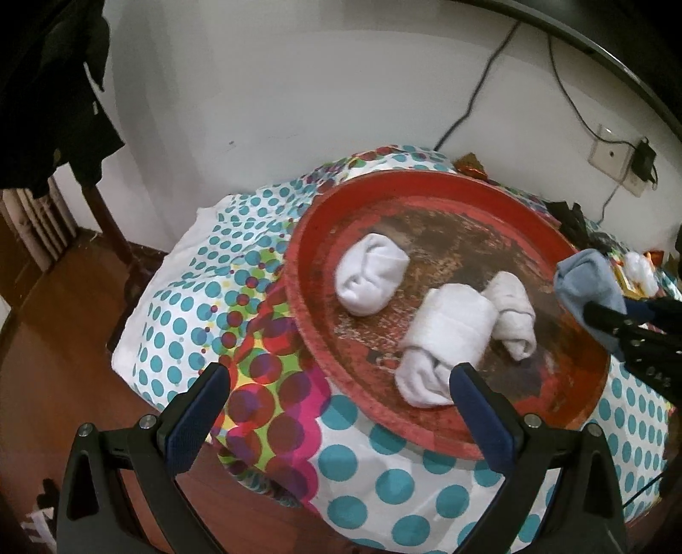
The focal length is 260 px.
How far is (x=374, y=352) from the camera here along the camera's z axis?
0.186 metres

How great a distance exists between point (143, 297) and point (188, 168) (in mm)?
416

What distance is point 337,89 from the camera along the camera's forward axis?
361mm

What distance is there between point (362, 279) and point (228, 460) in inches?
7.53

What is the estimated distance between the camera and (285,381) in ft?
0.564

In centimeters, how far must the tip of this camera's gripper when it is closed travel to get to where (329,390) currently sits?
5.1

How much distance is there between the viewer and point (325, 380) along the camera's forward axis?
0.173 metres

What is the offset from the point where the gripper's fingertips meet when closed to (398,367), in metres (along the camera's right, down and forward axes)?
(0.039, 0.016, 0.034)

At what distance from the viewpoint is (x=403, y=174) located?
0.976 feet

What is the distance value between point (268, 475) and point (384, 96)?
50.6 cm

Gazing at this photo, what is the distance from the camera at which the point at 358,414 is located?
158 mm

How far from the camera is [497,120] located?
30.8cm

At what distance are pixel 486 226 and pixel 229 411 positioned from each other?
0.337 meters

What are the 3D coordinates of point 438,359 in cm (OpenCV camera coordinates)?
(5.6, 3.9, 13.7)

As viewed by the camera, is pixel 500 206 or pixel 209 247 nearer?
pixel 500 206

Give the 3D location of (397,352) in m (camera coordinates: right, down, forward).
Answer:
(0.042, 0.046, 0.186)

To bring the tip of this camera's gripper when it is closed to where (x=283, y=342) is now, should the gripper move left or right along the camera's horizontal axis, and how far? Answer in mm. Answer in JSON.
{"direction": "left", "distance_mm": 42}

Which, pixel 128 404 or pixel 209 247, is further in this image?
pixel 128 404

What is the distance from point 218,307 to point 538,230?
43.8 centimetres

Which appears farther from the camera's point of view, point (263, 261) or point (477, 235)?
point (263, 261)

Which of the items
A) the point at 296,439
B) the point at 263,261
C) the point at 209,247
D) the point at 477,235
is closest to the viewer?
the point at 296,439

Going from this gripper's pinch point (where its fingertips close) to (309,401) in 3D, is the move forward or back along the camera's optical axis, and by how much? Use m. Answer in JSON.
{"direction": "forward", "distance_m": 0.033}

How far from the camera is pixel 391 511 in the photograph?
0.377 ft

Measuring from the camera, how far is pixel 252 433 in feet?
0.483

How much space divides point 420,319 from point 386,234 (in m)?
0.143

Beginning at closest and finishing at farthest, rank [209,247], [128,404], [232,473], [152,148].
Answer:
[232,473] → [209,247] → [152,148] → [128,404]

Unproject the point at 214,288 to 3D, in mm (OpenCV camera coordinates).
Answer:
(-177, -2, 341)
